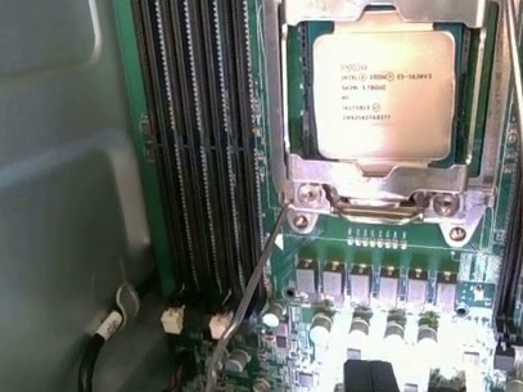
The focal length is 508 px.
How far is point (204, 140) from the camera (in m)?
0.179
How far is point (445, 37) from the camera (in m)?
0.145
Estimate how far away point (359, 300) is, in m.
0.196
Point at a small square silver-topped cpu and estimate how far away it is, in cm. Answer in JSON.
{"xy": [386, 93], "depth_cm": 15.5}
